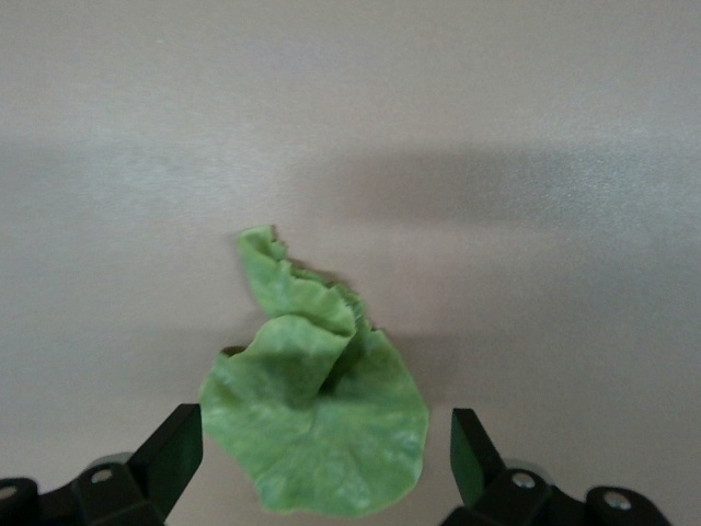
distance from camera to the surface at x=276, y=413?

8.0 inches

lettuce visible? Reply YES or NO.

YES

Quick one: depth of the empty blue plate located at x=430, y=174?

I don't see an empty blue plate.

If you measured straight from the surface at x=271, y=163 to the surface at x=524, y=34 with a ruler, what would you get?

4.7 inches

